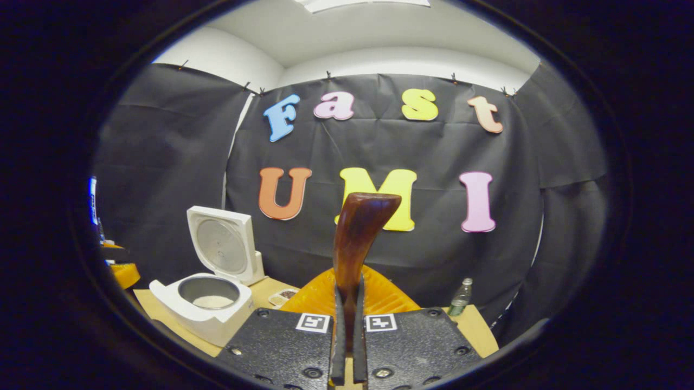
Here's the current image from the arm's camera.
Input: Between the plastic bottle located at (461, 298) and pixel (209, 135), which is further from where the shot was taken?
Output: Pixel (209, 135).
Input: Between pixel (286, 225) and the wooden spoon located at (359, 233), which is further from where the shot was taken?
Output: Pixel (286, 225).
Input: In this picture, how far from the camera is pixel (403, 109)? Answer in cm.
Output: 80.8 cm.
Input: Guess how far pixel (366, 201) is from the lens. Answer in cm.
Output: 8.6 cm.
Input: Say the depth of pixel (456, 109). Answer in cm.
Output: 73.0 cm.
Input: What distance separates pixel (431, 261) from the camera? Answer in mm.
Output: 647 mm.
